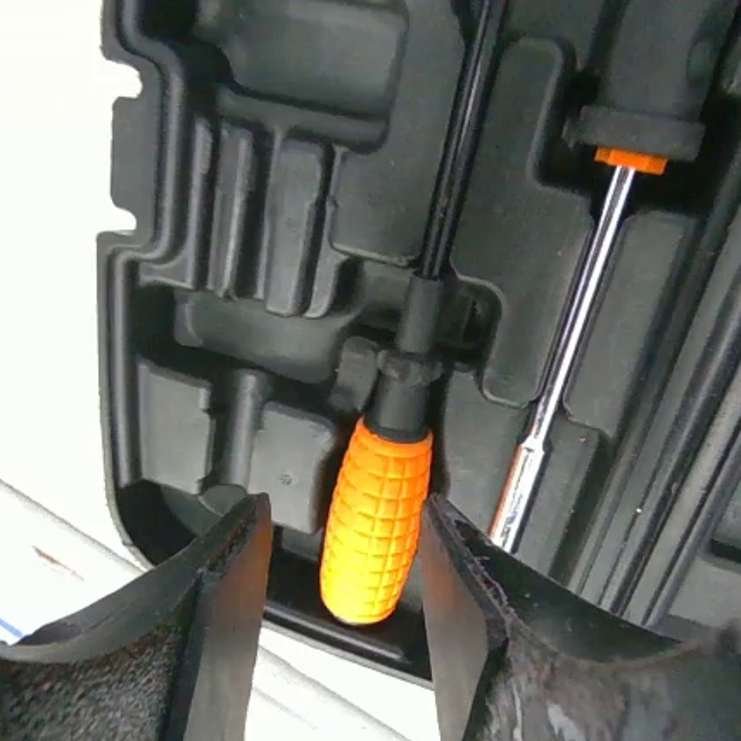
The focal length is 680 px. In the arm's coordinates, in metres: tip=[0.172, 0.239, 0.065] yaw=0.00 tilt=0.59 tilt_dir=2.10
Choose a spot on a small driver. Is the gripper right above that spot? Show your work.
Small driver: at (373, 519)
Going straight down, the gripper lands at: (382, 451)
Error right in the picture ≈ -0.002 m
Error up in the picture ≈ -0.019 m
Picture right, in the arm's axes = (cos(yaw), sin(yaw)) = (cos(0.00), sin(0.00)) = (1.000, 0.000)
Picture up, in the arm's axes = (-sin(yaw), cos(yaw)) = (0.000, 1.000)
Move = error right × picture right + error up × picture up = -0.002 × (1.000, 0.000) + (-0.019) × (0.000, 1.000) = (-0.002, -0.019) m
New position = tip + move = (0.172, 0.239) + (-0.002, -0.019) = (0.170, 0.220) m
Distance to move = √((-0.002)² + (-0.019)²) = 0.019 m
Lined up (within 0.02 m)? 0.019 < 0.02, so yes
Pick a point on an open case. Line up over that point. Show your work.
Open case: at (220, 259)
Going straight down, the gripper lands at: (382, 451)
Error right in the picture ≈ -0.045 m
Error up in the picture ≈ 0.047 m
Picture right, in the arm's axes = (cos(yaw), sin(yaw)) = (cos(0.00), sin(0.00)) = (1.000, 0.000)
Picture up, in the arm's axes = (-sin(yaw), cos(yaw)) = (0.000, 1.000)
Move = error right × picture right + error up × picture up = -0.045 × (1.000, 0.000) + 0.047 × (0.000, 1.000) = (-0.045, 0.047) m
New position = tip + move = (0.172, 0.239) + (-0.045, 0.047) = (0.127, 0.286) m
Distance to move = √((-0.045)² + 0.047²) = 0.065 m
Lined up already (within 0.02 m)? 0.065 ≥ 0.02, so no
